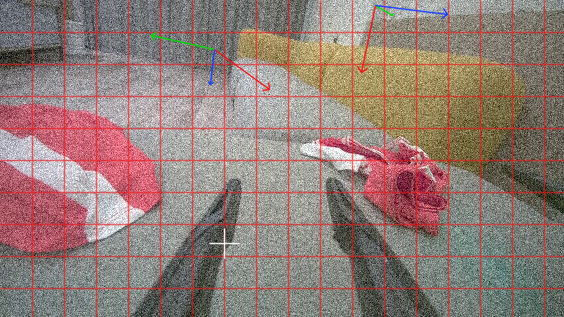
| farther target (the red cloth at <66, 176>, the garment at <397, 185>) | the garment |
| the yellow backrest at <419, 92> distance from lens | 777 millimeters |
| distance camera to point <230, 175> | 279 millimeters |
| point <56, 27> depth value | 1853 millimeters |
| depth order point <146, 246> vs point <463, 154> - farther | point <463, 154> |
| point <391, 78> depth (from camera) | 917 millimeters |
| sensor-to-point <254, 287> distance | 165 millimeters |
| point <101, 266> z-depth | 152 millimeters |
